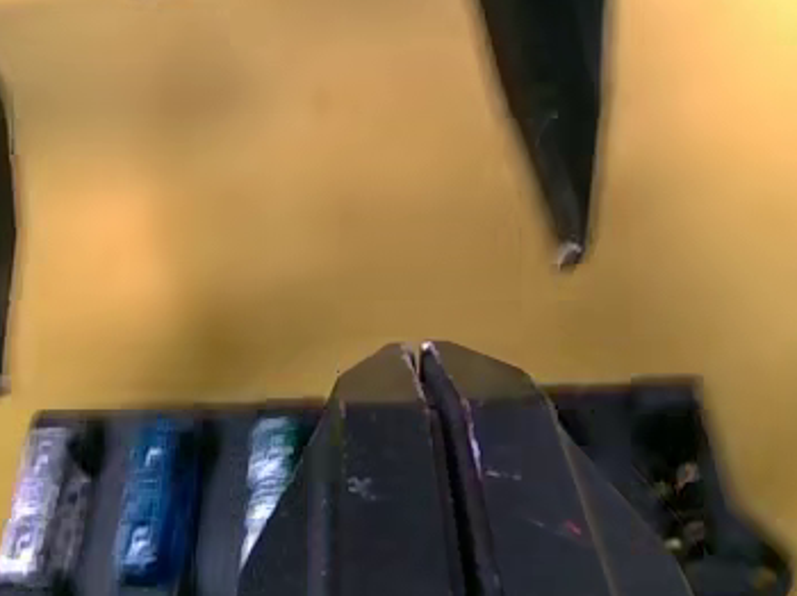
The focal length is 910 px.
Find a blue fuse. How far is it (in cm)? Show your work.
Location: (160, 499)
Endpoints: (118, 528), (197, 532)
Size in the image = √((197 - 118)² + (532 - 528)²) = 79 px
Real size ≈ 1.0 cm
Depth = focal length · real size / size in the image = 910 · 1.0 / 79 = 11.5 cm
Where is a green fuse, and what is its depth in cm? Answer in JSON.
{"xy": [276, 435], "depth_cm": 12.4}
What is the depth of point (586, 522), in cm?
6.6
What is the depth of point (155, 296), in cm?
17.4
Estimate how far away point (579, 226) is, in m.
0.109
